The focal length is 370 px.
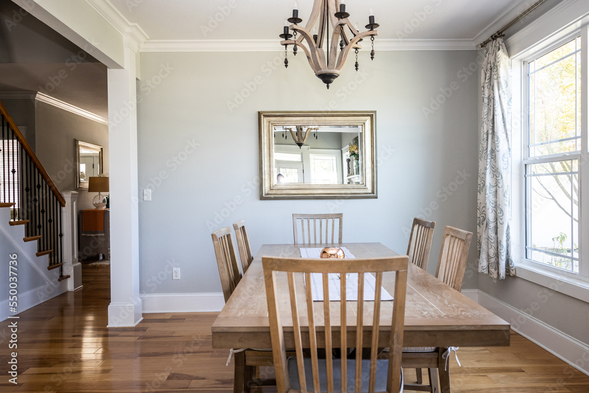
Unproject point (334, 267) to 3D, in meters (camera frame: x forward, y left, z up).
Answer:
(1.08, -0.12, -0.21)

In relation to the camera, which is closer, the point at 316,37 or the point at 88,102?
the point at 316,37

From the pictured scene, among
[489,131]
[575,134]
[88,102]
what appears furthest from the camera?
[88,102]

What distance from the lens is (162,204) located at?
11.7 feet

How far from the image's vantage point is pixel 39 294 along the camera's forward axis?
12.9 ft

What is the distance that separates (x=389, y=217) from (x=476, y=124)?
1228mm

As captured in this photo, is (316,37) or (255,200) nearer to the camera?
(316,37)

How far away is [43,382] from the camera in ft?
7.34

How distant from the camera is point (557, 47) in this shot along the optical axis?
2.68 m

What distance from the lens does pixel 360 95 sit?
3.57m

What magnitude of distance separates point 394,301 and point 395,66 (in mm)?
2994

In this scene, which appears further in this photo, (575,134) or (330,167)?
(330,167)

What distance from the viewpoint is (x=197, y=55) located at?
355 centimetres

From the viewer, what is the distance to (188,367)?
2.43 meters

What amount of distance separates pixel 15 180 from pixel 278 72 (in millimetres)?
3982

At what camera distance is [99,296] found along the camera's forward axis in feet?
13.7

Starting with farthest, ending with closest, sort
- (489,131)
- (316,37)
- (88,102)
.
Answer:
(88,102) → (489,131) → (316,37)

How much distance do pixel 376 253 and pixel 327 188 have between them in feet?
3.86

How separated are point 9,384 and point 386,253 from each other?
97.0 inches

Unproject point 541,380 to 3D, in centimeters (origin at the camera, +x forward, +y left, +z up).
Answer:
(222, -148, -110)

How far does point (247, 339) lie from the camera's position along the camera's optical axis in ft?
4.06

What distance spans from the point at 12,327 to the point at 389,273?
124 inches

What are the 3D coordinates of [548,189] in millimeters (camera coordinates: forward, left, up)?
(2809, -1915, 53)
